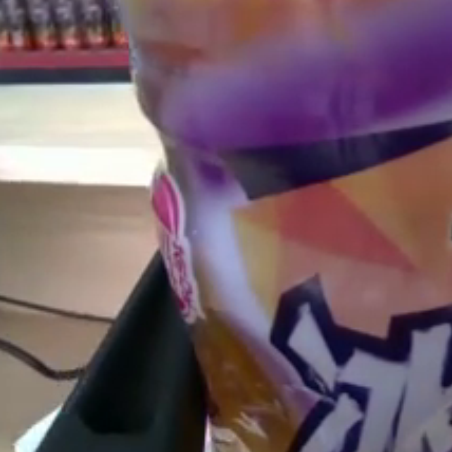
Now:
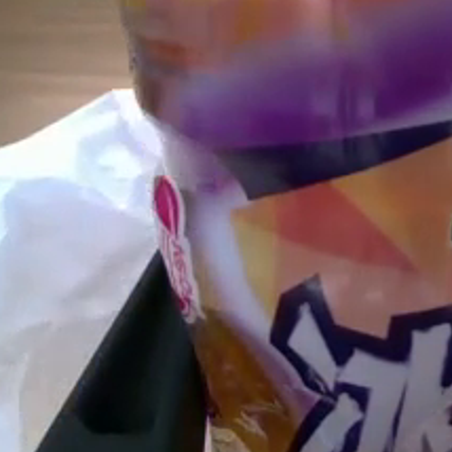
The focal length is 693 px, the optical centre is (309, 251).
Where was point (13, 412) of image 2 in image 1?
out of view
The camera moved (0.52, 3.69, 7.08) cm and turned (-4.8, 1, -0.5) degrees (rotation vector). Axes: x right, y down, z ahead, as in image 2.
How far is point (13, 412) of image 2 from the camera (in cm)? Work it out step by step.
In image 1: out of view, so can't triangulate
Depth ≈ 15.3 cm
